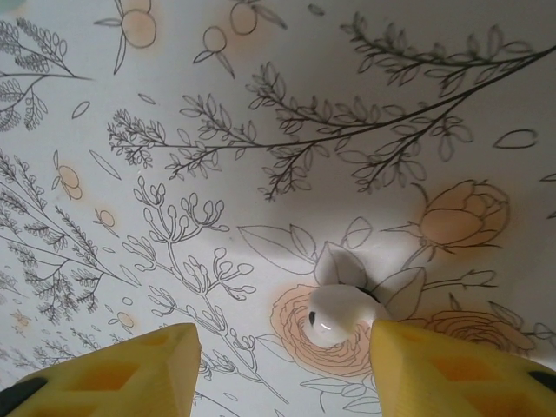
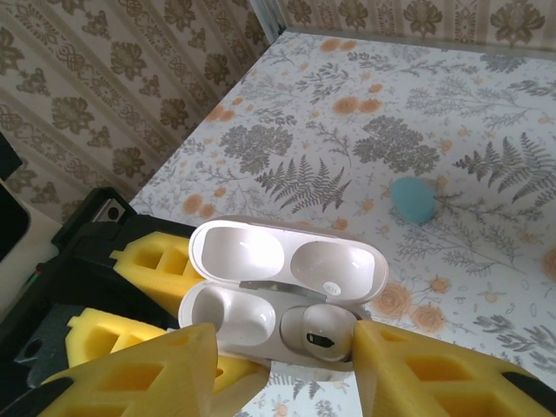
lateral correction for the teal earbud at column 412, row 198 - 0.156 m to the right
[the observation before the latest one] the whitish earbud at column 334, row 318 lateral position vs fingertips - 0.014 m to the right
